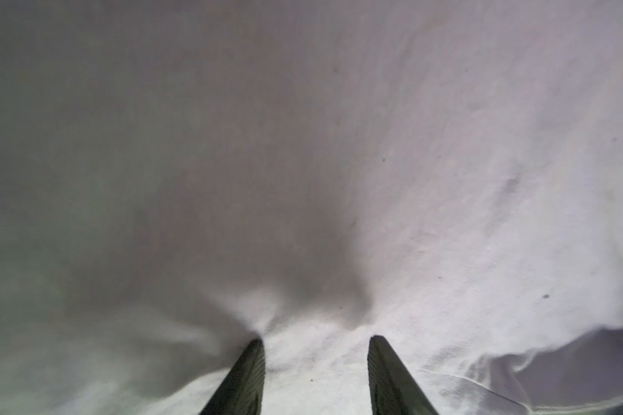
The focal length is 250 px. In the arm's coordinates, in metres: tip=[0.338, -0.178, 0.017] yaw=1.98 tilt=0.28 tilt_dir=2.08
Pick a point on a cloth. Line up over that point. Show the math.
Cloth: pixel (313, 176)
Spot straight below the gripper: (309, 343)
Gap right in the image ≈ 0.001 m
Gap up in the image ≈ 0.065 m
Image right, in the arm's axes = (cos(yaw), sin(yaw)) = (cos(1.98), sin(1.98)) = (-0.398, 0.917)
Image up, in the arm's axes = (-sin(yaw), cos(yaw)) = (-0.917, -0.398)
Move = gap right × image right + gap up × image up = 0.001 × (-0.398, 0.917) + 0.065 × (-0.917, -0.398) = (-0.060, -0.025) m
Goal = tip + move = (0.338, -0.178) + (-0.060, -0.025) = (0.278, -0.203) m
Distance to move = √((-0.060)² + (-0.025)²) = 0.065 m
Already lined up (within 0.02 m)? 0.065 ≥ 0.02, so no
